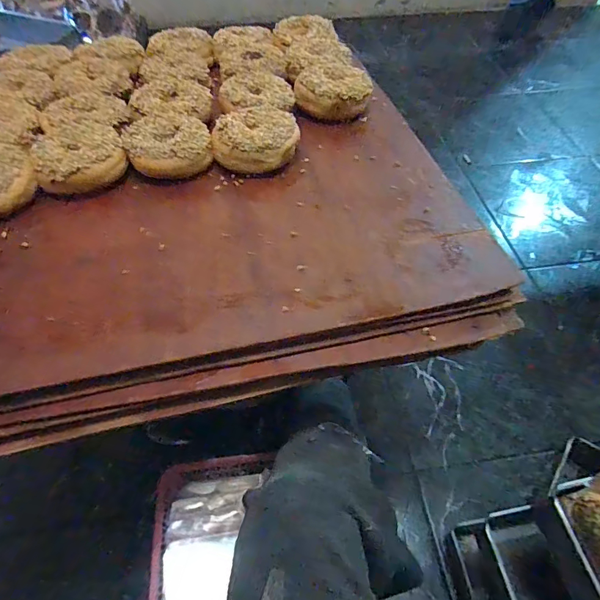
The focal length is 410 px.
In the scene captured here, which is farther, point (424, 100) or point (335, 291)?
point (424, 100)

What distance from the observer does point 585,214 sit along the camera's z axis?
1.132 meters

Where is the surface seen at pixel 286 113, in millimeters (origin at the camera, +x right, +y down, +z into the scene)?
(-15, -216, 475)

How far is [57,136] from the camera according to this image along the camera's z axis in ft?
1.484

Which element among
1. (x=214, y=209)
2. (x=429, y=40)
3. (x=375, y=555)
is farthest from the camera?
(x=429, y=40)

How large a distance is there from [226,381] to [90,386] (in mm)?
104

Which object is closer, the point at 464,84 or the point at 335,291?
the point at 335,291

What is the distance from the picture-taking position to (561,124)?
4.910 ft

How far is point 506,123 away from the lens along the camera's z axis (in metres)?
1.443

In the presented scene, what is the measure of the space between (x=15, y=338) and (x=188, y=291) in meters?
0.143

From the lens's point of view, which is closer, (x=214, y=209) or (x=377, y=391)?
(x=214, y=209)

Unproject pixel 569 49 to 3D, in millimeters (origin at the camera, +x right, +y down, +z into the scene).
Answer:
(1123, -1044, 1707)

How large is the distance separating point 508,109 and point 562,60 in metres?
0.496

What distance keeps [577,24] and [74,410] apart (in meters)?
2.337

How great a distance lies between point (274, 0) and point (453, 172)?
155.8 cm

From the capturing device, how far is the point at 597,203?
1.160m

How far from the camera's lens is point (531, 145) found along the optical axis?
138.7 cm

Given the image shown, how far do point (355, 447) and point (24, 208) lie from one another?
418mm

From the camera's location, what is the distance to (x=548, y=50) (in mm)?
1735

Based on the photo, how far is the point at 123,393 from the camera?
0.326 m

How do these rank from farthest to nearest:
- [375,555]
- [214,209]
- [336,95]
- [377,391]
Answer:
[377,391] > [336,95] > [214,209] > [375,555]

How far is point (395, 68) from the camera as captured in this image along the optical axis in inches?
69.57

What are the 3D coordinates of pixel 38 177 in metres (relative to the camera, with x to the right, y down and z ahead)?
(-0.276, -0.129, 0.431)
